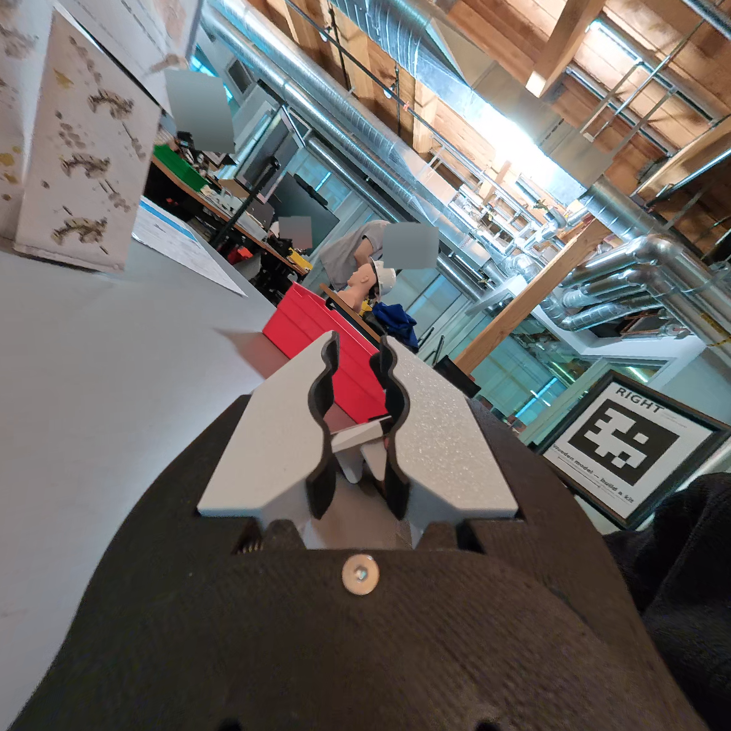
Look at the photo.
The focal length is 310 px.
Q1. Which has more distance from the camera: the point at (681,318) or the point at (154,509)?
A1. point at (681,318)

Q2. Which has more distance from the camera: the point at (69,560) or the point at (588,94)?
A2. point at (588,94)

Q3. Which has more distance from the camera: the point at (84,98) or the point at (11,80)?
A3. point at (84,98)

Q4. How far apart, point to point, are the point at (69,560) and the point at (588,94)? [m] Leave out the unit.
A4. 3.953

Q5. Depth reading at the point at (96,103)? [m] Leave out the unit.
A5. 0.243

